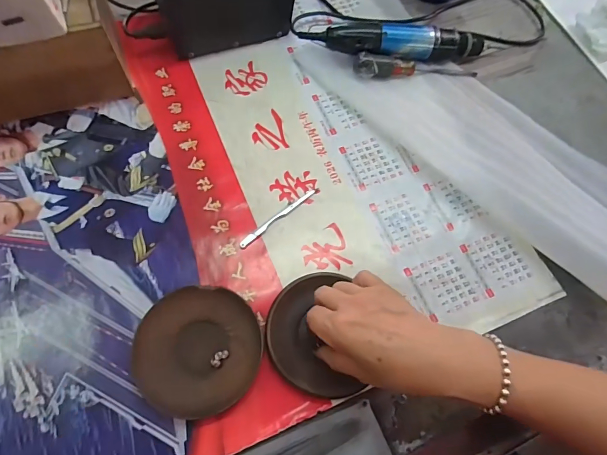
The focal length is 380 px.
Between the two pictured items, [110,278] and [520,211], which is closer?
[110,278]

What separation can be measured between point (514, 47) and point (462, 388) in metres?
0.496

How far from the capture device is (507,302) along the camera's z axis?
399 mm

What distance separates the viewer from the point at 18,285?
36.5cm

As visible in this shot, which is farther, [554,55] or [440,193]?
[554,55]

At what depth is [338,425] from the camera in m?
0.330

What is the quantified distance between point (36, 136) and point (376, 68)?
1.341ft

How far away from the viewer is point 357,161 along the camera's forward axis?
452mm

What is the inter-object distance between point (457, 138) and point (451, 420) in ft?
1.037

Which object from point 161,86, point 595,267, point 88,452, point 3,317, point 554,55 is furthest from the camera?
point 554,55

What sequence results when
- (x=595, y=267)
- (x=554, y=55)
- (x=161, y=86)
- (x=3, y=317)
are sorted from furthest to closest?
(x=554, y=55), (x=161, y=86), (x=595, y=267), (x=3, y=317)

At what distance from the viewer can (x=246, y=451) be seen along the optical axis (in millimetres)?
318

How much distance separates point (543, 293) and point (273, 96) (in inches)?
15.03

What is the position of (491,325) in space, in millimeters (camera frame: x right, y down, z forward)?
(192, 101, 387)

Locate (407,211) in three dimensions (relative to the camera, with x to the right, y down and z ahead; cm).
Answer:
(11.8, -1.8, 43.1)

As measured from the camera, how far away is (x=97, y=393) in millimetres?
334

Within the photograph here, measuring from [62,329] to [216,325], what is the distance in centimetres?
14.5

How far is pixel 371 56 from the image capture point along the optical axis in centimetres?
47.9

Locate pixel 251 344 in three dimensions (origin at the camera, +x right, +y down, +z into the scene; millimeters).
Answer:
(-49, 111, 352)

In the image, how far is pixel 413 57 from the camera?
500 millimetres

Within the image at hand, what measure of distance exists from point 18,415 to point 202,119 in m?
0.349

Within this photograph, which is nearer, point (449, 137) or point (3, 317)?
point (3, 317)

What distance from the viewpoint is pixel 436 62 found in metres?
0.522
